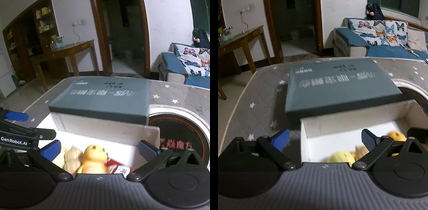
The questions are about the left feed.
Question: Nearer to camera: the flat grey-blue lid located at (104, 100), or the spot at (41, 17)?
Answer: flat grey-blue lid located at (104, 100)

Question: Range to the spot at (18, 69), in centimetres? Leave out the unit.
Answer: 283.9

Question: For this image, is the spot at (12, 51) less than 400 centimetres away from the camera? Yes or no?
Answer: yes

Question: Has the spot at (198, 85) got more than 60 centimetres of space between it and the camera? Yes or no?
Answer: yes

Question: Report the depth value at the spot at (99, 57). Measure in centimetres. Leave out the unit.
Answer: 202.6

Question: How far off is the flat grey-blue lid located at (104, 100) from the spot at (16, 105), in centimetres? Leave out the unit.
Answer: 240.7

